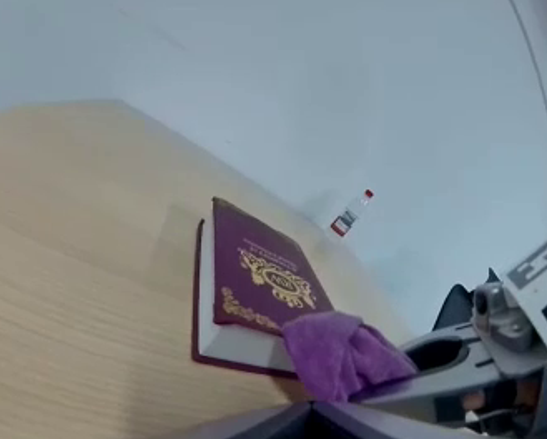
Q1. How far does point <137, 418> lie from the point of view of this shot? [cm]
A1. 9.5 centimeters

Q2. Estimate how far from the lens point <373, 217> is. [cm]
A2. 103.8 centimeters

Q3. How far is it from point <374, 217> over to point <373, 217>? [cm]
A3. 0.9 centimeters

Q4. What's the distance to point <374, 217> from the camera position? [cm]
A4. 104.0 centimeters

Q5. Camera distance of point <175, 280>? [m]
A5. 0.214 meters

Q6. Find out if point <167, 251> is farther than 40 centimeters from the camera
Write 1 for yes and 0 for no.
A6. 0

